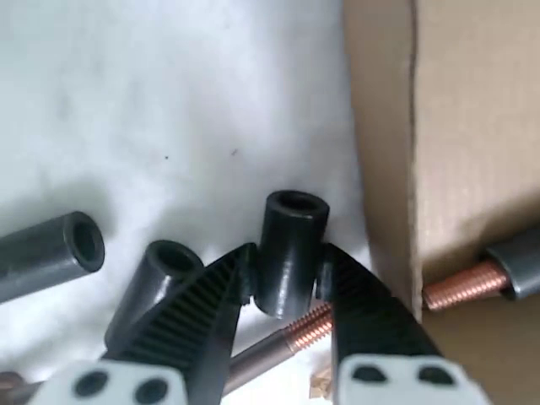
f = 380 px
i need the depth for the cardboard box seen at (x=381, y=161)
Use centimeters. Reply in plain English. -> From where the picture was taken, the cardboard box seen at (x=381, y=161) is about 10.3cm away.
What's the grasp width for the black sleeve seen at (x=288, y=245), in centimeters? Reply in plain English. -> The physical width of the black sleeve seen at (x=288, y=245) comes out to 2.1cm.
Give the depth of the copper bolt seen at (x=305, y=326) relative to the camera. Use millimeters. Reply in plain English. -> Along the camera's viewing axis, the copper bolt seen at (x=305, y=326) is 137mm out.
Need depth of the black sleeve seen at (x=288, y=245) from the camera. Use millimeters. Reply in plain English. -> Along the camera's viewing axis, the black sleeve seen at (x=288, y=245) is 117mm out.
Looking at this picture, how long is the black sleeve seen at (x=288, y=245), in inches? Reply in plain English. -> The true length of the black sleeve seen at (x=288, y=245), not its pixel size, is 1.7in.
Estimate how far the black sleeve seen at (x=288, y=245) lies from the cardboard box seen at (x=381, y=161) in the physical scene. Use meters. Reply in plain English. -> The segment joining the cardboard box seen at (x=381, y=161) and the black sleeve seen at (x=288, y=245) has a length of 0.037m.
